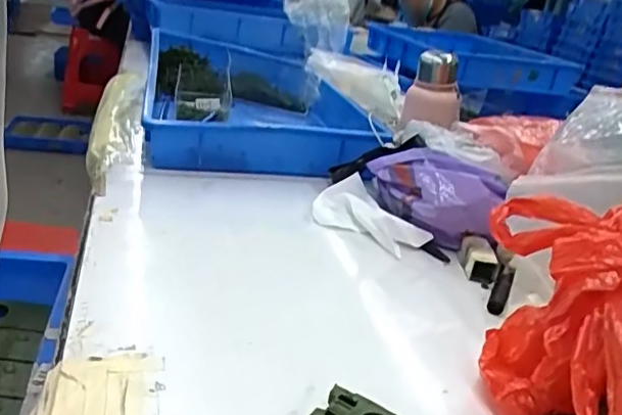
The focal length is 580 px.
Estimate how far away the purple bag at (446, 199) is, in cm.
69.9
